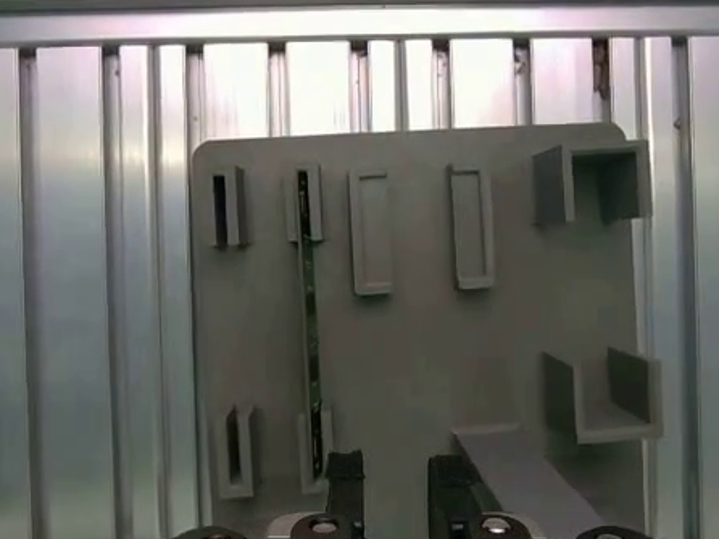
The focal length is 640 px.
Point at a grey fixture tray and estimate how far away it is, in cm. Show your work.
Position in the image: (458, 268)
Edge pixels: (198, 368), (634, 348)
Size in the image = √((634 - 198)² + (368 - 348)²) = 436 px
Real size ≈ 20.9 cm
Depth = focal length · real size / size in the image = 640 · 20.9 / 436 = 30.7 cm
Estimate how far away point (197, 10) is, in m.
0.31
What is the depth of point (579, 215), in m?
0.30
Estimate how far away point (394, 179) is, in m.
0.30
